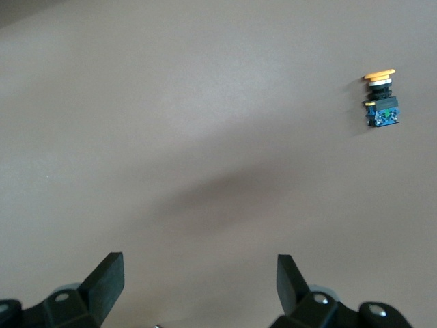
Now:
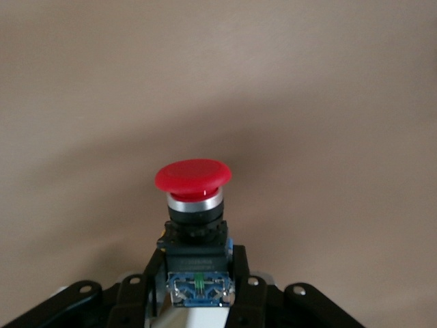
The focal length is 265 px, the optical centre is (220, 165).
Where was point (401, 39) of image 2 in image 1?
[314, 104]
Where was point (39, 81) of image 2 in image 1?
[12, 148]
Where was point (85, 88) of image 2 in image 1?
[52, 153]
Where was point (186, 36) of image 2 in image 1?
[135, 108]
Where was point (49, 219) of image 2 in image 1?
[19, 269]
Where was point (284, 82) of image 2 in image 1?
[220, 142]
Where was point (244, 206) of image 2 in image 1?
[196, 250]
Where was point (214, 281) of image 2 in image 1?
moved
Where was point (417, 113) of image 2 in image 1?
[338, 163]
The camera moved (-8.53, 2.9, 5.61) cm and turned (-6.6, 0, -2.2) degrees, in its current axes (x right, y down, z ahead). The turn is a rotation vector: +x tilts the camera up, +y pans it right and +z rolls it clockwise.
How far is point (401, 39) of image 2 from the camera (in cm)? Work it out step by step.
Match in image 1: (314, 104)
Lens distortion: small
With the camera's turn undone = (314, 104) rotated by (6.6, 0, 2.2) degrees = (320, 75)
Shift in x = 320 − 401 = -81 px
Pixels from centre = 320 − 220 = 100 px
Depth = (focal length × move right − pixels from centre × move ahead) / shift = (265 × (-8.53) − 100 × 5.61) / (-81) = (-2260.45 − 561) / (-81) = -2821.45 / (-81) = 34.8 cm
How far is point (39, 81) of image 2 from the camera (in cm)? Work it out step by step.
Match in image 1: (12, 148)
Lens distortion: small
With the camera's turn undone = (12, 148) rotated by (6.6, 0, 2.2) degrees = (10, 109)
Shift in x = 10 − 39 = -29 px
Pixels from centre = 10 − 220 = -210 px
Depth = (focal length × move right − pixels from centre × move ahead) / shift = (265 × (-8.53) − (-210) × 5.61) / (-29) = (-2260.45 − (-1178.1)) / (-29) = -1082.35 / (-29) = 37.3 cm
